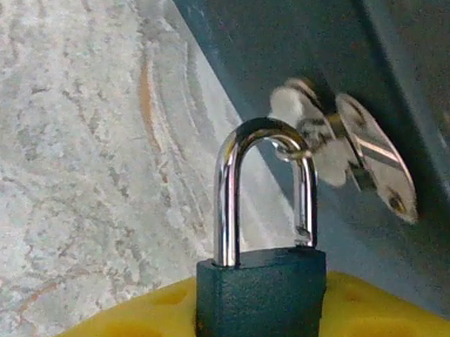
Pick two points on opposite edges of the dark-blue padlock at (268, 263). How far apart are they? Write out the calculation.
Physical size ≈ 2.1 cm
Edge pixels: (197, 263), (326, 263)
Apparent size = 326 − 197 = 129 px
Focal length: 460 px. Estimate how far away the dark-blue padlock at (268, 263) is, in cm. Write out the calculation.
Depth = focal length × physical size ÷ apparent size = 460 × 2.1 ÷ 129 = 7.5 cm
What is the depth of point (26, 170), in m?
0.107
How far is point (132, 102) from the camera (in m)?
0.116
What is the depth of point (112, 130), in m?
0.114
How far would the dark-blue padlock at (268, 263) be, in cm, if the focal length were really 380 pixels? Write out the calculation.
Depth = focal length × physical size ÷ apparent size = 380 × 2.1 ÷ 129 = 6.2 cm
